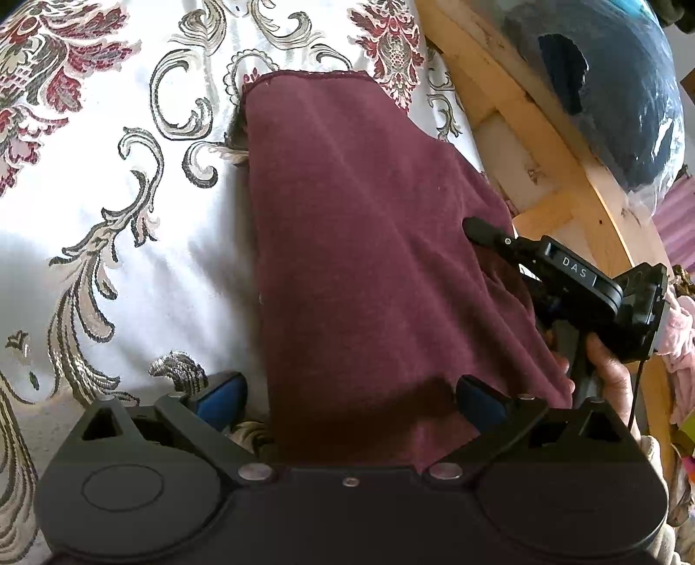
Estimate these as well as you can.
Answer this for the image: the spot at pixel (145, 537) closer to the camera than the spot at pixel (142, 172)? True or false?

true

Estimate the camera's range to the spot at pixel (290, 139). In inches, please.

about 6.4 inches

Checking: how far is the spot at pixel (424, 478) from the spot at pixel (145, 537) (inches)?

about 2.2 inches

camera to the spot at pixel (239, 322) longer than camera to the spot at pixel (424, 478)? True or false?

true

